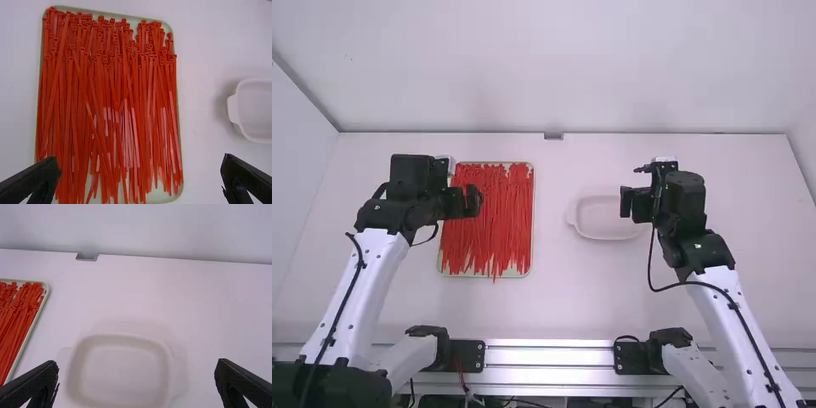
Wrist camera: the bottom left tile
the white dish @ (x=123, y=368) depth estimate	33.2 cm
the white dish @ (x=123, y=368) horizontal offset from tool tip	left by 2.9 cm
